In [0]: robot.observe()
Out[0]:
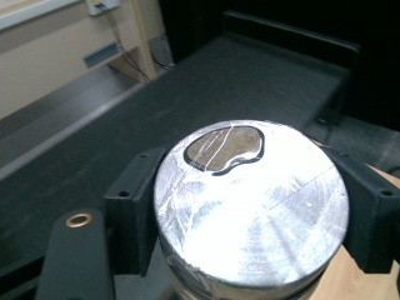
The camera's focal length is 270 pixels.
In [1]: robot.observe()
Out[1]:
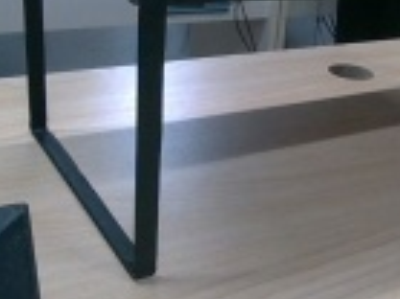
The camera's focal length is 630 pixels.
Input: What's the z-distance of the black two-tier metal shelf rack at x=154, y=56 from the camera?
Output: 34.8 cm
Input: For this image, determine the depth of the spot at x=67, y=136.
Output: 60.2 cm
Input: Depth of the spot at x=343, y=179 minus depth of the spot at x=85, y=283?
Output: 14.7 cm
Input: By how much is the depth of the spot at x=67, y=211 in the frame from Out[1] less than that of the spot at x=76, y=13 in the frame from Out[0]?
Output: 94.4 cm
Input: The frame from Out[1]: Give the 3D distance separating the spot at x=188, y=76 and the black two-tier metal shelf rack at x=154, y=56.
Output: 42.5 cm
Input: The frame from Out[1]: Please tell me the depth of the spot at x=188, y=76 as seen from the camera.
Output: 77.1 cm
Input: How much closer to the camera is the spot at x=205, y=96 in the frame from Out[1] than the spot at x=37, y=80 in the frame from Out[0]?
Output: 74.0 cm
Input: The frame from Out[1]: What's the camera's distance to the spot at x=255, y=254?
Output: 44.0 cm
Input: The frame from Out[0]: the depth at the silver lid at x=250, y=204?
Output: 7.3 cm
